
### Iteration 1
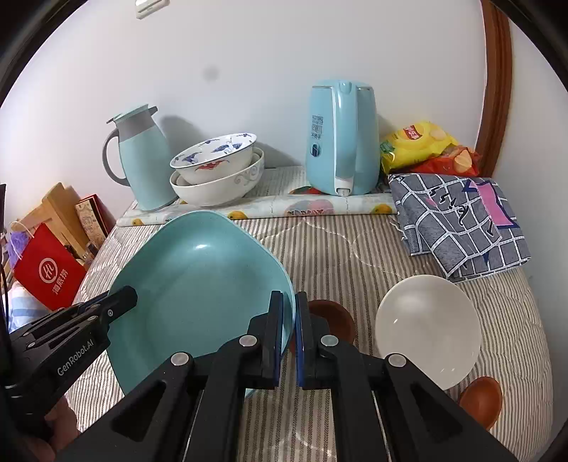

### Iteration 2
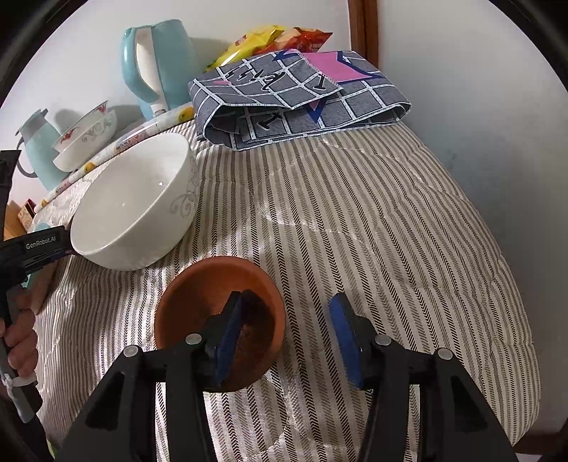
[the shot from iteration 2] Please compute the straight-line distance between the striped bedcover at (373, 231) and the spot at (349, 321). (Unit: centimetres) 8.2cm.
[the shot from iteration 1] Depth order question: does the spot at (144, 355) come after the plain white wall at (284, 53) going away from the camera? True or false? False.
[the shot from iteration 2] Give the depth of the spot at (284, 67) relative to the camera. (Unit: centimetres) 23.1cm.
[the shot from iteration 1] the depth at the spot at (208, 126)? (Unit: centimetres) 43.9cm.
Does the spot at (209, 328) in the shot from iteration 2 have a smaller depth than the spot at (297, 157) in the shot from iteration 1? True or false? True.
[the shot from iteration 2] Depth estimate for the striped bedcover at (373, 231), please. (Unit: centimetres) 14.7cm.
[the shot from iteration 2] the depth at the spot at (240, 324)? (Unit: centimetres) 9.6cm.
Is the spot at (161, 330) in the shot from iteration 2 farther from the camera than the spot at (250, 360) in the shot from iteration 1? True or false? True.
